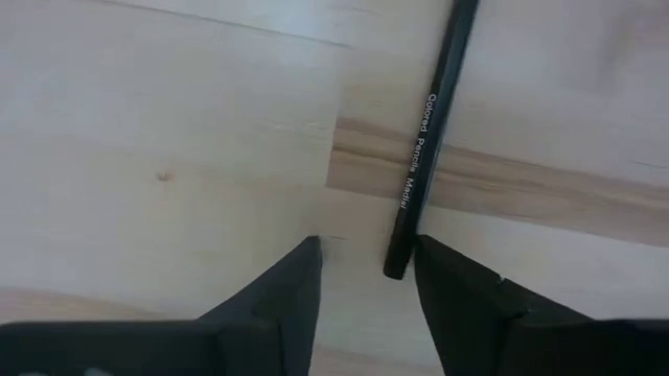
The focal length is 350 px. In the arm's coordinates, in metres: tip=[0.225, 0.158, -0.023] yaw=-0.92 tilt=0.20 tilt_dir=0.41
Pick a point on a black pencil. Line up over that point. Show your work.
Black pencil: at (428, 146)
Where the gripper would land: (362, 240)
Gap right in the image ≈ 0.019 m
Gap up in the image ≈ 0.031 m
Image right, in the arm's axes = (cos(yaw), sin(yaw)) = (cos(-0.92), sin(-0.92)) = (0.606, -0.796)
Image up, in the arm's axes = (-sin(yaw), cos(yaw)) = (0.796, 0.606)
Move = gap right × image right + gap up × image up = 0.019 × (0.606, -0.796) + 0.031 × (0.796, 0.606) = (0.036, 0.004) m
New position = tip + move = (0.225, 0.158) + (0.036, 0.004) = (0.261, 0.162) m
Distance to move = √(0.036² + 0.004²) = 0.036 m
Lined up before moving (within 0.02 m)? 0.036 ≥ 0.02, so no
